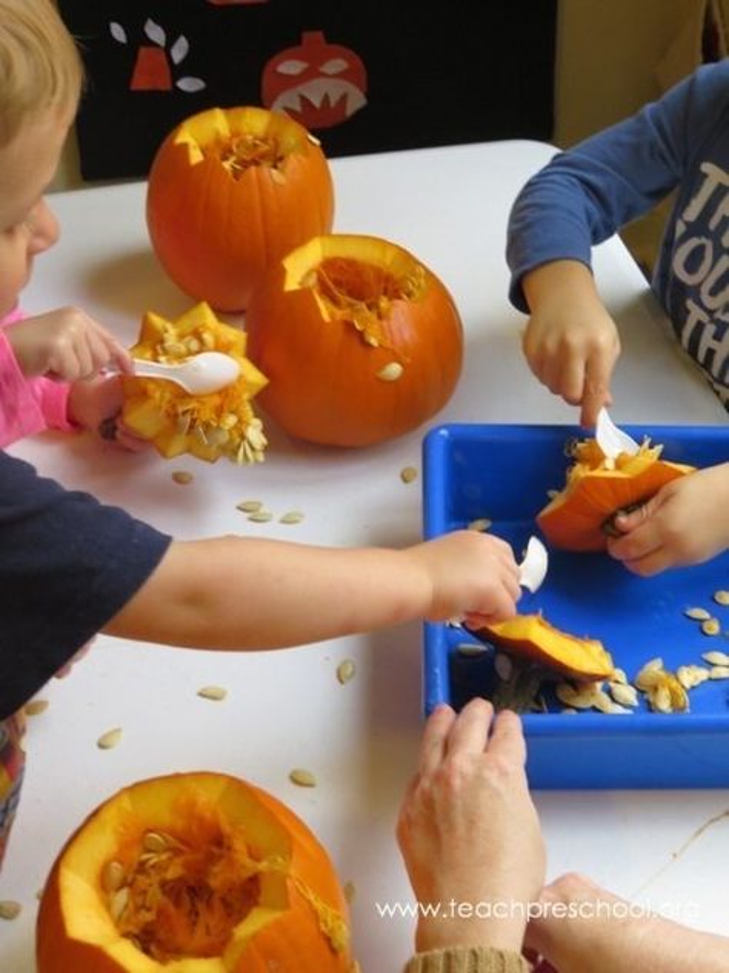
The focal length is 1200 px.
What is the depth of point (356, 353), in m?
0.912
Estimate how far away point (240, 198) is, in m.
1.019
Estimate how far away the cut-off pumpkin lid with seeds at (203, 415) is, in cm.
87.2
